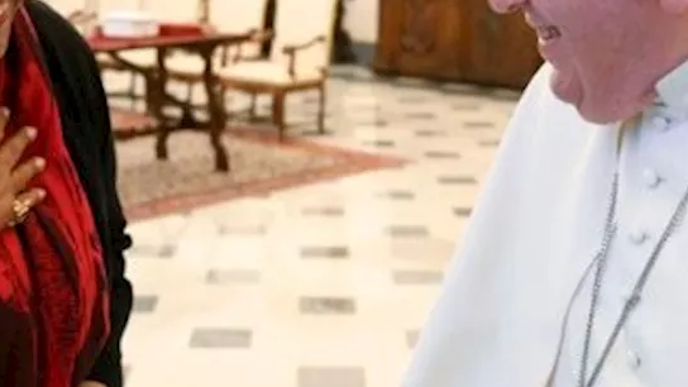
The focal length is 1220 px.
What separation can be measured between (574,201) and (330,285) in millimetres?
3498

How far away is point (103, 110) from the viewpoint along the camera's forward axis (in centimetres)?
173

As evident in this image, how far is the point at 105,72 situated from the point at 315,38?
2.52 meters

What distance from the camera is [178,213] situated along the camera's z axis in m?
6.04

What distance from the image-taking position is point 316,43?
7.97 metres

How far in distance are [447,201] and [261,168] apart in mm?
1229

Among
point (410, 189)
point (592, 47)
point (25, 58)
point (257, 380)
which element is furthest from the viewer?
point (410, 189)

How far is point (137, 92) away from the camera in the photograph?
973 cm

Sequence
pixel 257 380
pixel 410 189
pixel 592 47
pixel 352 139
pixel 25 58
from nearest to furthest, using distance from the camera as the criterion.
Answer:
pixel 592 47 → pixel 25 58 → pixel 257 380 → pixel 410 189 → pixel 352 139

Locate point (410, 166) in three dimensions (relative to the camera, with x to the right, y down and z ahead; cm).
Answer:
(39, -16, 718)

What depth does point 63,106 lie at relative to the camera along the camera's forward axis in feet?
5.31

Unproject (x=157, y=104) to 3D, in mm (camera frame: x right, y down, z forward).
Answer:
(-1085, -519, 7070)

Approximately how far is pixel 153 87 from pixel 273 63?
1230 mm

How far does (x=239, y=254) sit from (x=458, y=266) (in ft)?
12.4

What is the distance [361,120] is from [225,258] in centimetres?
352

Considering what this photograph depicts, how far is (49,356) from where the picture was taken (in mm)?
1472

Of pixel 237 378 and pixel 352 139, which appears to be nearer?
pixel 237 378

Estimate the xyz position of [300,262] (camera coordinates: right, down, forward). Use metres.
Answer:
(-0.19, 0.29, 5.27)

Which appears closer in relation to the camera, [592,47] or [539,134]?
[592,47]

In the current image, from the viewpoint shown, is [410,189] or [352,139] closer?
[410,189]

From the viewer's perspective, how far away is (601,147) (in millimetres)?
1487

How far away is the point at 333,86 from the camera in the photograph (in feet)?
34.0

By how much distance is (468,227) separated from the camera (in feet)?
5.50
